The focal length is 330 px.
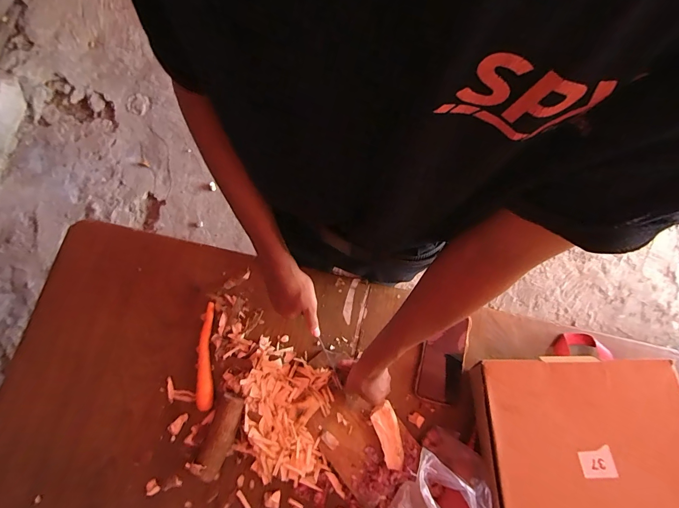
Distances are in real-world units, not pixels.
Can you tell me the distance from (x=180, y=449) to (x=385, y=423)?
1.180 feet

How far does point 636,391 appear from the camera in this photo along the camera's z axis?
0.462 m

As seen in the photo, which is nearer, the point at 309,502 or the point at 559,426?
the point at 559,426

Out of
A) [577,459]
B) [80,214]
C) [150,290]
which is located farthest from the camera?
[80,214]

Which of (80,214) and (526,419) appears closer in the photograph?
(526,419)

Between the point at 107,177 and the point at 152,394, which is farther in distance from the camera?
the point at 107,177

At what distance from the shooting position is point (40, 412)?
0.593 meters

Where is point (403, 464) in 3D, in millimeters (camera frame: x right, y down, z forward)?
(106, 349, 555)

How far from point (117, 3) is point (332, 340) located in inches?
88.13

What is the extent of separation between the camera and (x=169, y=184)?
1514 millimetres

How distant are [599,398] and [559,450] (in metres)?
0.094

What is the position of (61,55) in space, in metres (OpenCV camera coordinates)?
(-1.380, -0.984, 1.660)

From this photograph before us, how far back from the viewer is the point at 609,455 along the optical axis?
443 millimetres

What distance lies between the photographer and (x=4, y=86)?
1.497m

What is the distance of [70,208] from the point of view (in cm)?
152.0

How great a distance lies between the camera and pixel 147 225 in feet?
4.953

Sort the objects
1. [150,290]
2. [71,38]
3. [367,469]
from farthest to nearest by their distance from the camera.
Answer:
[71,38]
[150,290]
[367,469]

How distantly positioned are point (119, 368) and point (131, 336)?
0.058 meters

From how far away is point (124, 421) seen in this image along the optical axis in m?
0.602

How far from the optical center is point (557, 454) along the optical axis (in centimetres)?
46.6

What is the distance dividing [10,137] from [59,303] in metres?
1.494

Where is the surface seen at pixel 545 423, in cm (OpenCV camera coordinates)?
(29.9, 24.7, 48.7)

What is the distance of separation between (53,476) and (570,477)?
824 millimetres
